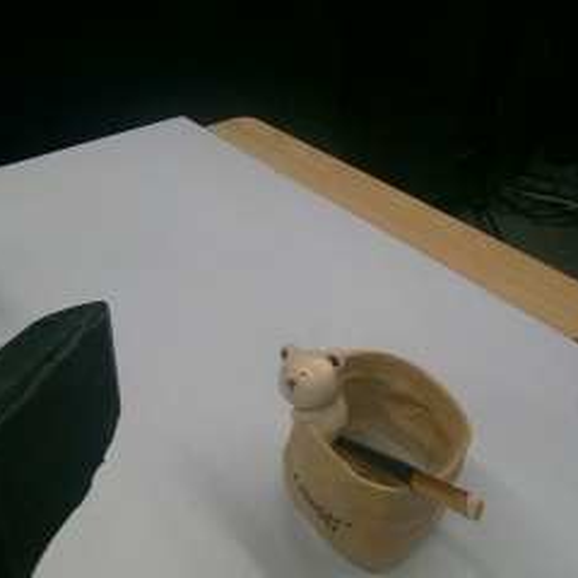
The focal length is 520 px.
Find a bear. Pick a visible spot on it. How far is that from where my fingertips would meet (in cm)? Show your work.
Where the fingertips would meet: at (343, 329), depth ≈ 11.2 cm
Bear: at (311, 367), depth ≈ 21.6 cm
Ahead = object depth − fingertip depth = 21.6 − 11.2 = 10.4 cm
Right of the fingertips ≈ -0.5 cm
Down from the fingertips ≈ 2.3 cm
Distance = √(ahead² + right² + down²) = √(10.4² + (-0.5)² + 2.3²) = 10.7 cm
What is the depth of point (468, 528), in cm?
26.8
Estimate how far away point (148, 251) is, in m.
0.451
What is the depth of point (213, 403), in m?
0.327
